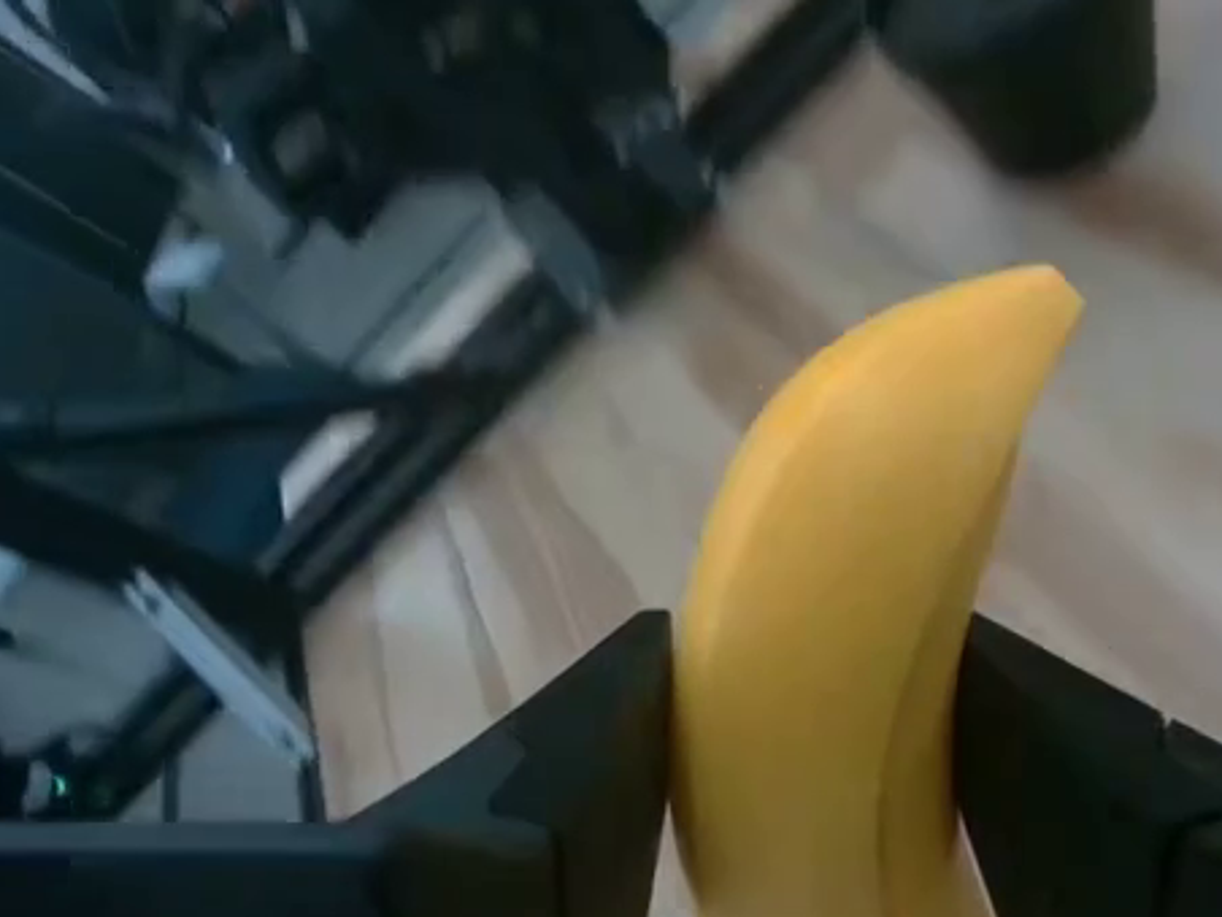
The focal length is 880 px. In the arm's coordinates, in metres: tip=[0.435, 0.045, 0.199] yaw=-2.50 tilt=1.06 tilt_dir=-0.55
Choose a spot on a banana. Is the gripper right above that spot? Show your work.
Banana: at (855, 515)
Going straight down, the gripper lands at: (806, 642)
Gap right in the image ≈ 0.018 m
Gap up in the image ≈ 0.000 m
Image right, in the arm's axes = (cos(yaw), sin(yaw)) = (cos(-2.50), sin(-2.50)) = (-0.801, -0.598)
Image up, in the arm's axes = (-sin(yaw), cos(yaw)) = (0.598, -0.801)
Move = gap right × image right + gap up × image up = 0.018 × (-0.801, -0.598) + 0.000 × (0.598, -0.801) = (-0.014, -0.011) m
Goal = tip + move = (0.435, 0.045) + (-0.014, -0.011) = (0.421, 0.034) m
Distance to move = √((-0.014)² + (-0.011)²) = 0.018 m
Lined up (within 0.02 m)? 0.018 < 0.02, so yes
